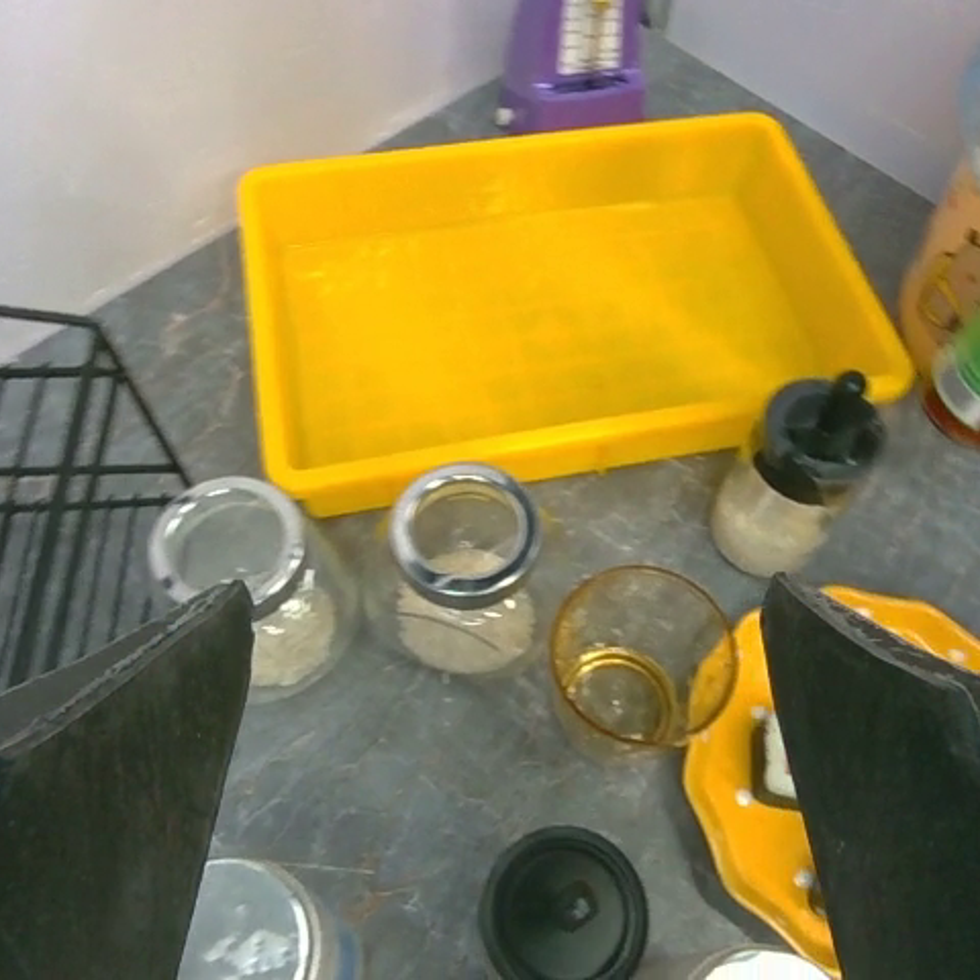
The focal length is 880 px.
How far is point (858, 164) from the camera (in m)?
0.694
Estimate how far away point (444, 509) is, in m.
0.405
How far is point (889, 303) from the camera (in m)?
0.620
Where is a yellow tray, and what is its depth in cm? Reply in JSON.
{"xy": [546, 301], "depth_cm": 60.1}
